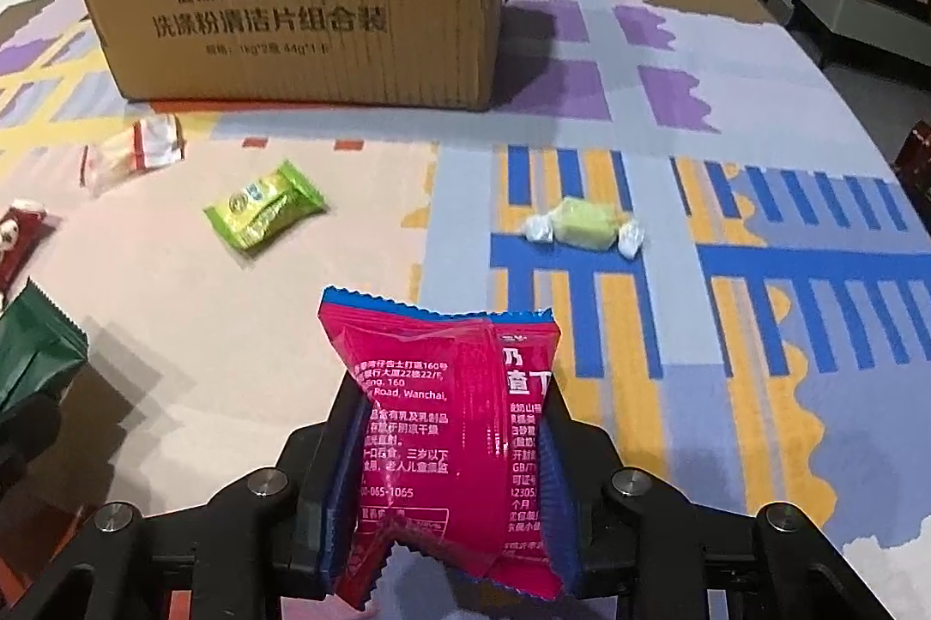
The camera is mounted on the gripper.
**Question:** What is the real-world size of the green packet at (x=279, y=197) at its longest?
**Answer:** ~44 mm

**Question:** How far away from the viewer does the pink snack packet at (x=456, y=387) sit?
**Answer:** ~99 mm

